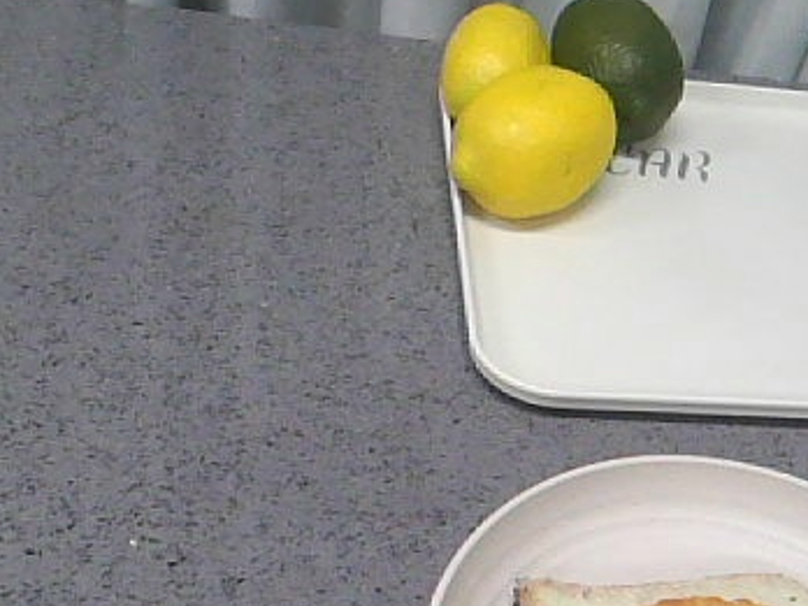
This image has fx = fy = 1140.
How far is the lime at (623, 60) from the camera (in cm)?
57.8
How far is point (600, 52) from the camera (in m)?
0.555
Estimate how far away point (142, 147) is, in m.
0.537
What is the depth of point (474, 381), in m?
0.457
